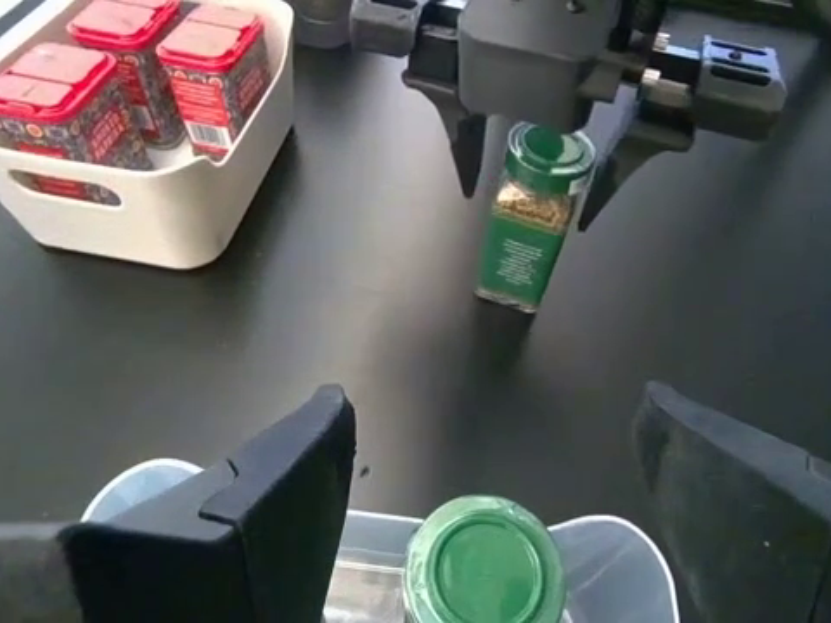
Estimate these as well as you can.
- Would a gripper starting at the left edge of the image have more or less risk of hitting the green lid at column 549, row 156 than one at the right edge?
- less
- Of the gripper's right or left sides in the wrist camera view, which one has the green lid?
- right
- Would the green-lidded spice jar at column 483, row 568 lead if the green lid and the green-lidded spice jar got reeled in toward the camera together?
- yes
- If a sonar at the camera pinged, whose echo would come back last, the green-lidded spice jar or the green lid?
- the green lid
